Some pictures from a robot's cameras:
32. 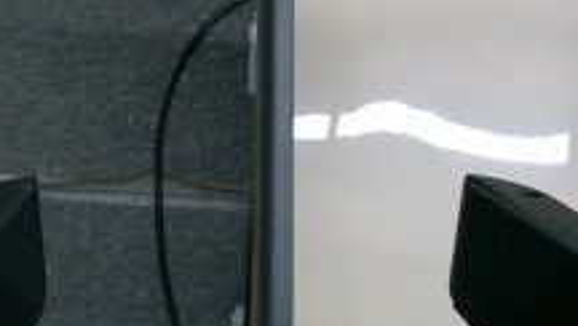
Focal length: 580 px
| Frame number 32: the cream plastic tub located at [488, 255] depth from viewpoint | 9.8 centimetres |
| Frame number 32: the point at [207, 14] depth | 90.9 centimetres |
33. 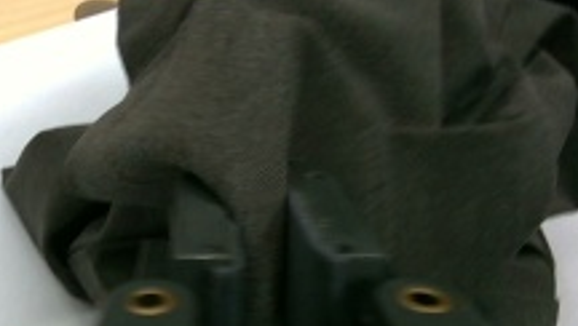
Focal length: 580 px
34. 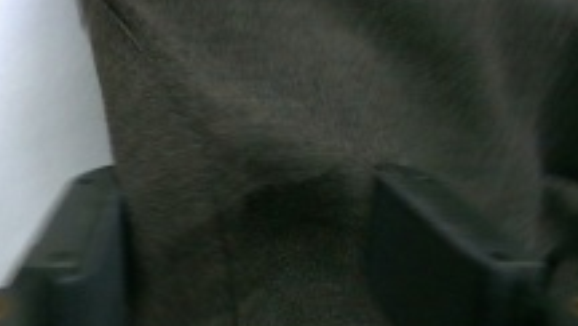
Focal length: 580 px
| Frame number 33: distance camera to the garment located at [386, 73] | 13.8 centimetres |
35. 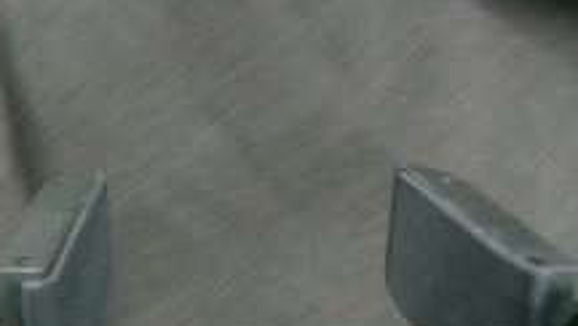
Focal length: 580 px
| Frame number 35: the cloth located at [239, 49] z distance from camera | 23.9 centimetres |
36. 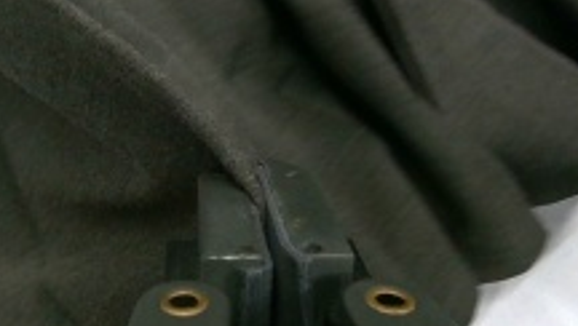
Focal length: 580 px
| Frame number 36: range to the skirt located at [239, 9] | 24.0 centimetres |
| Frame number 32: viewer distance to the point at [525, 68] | 23.8 centimetres |
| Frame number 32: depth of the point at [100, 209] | 82.0 centimetres |
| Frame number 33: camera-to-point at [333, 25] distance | 13.5 centimetres |
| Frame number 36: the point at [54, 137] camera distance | 19.0 centimetres |
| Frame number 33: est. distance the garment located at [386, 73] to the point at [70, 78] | 29.1 centimetres |
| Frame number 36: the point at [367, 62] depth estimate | 24.7 centimetres |
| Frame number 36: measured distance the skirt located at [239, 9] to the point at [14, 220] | 12.2 centimetres |
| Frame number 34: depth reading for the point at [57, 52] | 25.2 centimetres |
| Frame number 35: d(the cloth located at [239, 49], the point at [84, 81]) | 6.4 centimetres |
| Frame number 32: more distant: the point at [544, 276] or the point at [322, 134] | the point at [322, 134] |
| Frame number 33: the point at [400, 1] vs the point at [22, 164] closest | the point at [400, 1] |
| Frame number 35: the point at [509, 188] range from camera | 25.1 centimetres |
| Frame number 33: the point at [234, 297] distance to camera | 7.6 centimetres |
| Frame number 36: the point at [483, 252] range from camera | 25.5 centimetres |
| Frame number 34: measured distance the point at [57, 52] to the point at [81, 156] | 5.3 centimetres |
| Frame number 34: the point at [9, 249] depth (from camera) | 21.1 centimetres |
